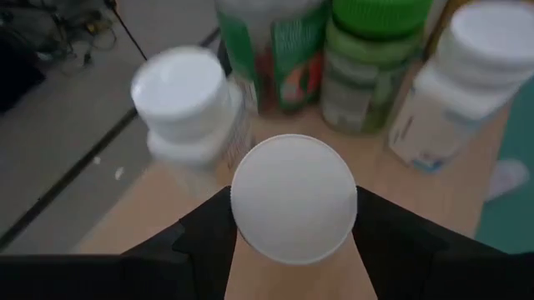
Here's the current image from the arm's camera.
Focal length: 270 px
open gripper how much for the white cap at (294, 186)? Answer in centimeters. 4.3
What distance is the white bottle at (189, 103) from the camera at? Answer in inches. 4.2
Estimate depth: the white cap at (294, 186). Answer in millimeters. 94
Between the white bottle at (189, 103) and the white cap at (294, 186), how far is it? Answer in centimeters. 5.2
